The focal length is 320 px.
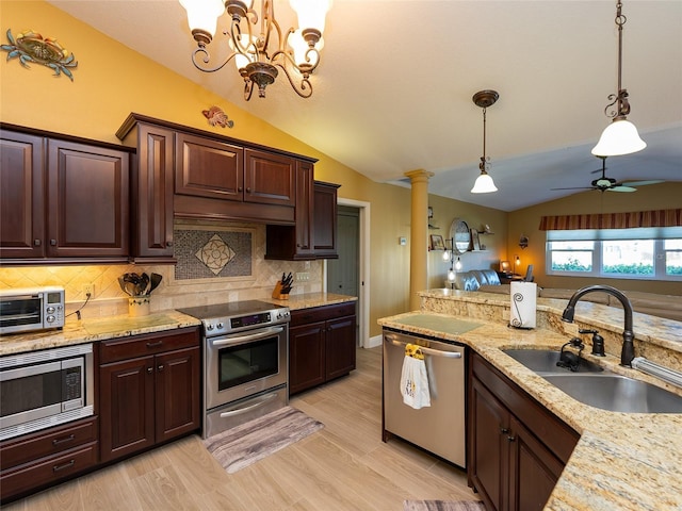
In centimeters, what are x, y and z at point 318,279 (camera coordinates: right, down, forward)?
(-29, 31, 404)

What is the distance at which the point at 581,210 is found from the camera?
7.56 metres

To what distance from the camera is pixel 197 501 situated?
6.04 feet

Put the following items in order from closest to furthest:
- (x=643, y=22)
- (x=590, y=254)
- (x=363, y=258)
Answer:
(x=643, y=22) → (x=363, y=258) → (x=590, y=254)

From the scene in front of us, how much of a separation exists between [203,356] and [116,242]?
1046mm

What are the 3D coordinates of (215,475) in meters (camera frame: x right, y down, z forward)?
(-0.81, 1.42, 2.05)

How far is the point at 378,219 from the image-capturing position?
483cm

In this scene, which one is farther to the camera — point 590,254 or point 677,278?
point 590,254

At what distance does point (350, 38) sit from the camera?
7.43 ft

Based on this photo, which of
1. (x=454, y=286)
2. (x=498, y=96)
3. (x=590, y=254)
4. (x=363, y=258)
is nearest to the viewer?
(x=498, y=96)

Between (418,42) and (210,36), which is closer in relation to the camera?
(210,36)

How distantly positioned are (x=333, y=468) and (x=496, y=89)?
3094mm

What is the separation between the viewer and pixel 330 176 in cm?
417

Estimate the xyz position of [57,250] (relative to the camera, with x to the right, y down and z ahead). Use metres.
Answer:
(-1.86, -0.03, 2.07)

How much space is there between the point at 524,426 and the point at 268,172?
2653mm

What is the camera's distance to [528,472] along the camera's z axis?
1.32 metres

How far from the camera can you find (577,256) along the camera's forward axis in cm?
779

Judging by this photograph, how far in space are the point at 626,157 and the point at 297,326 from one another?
19.0ft

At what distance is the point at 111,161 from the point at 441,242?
554 cm

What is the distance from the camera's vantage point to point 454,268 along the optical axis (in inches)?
260

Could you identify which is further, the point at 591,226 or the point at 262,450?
the point at 591,226

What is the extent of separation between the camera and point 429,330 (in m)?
2.11

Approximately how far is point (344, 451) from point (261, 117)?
327 cm
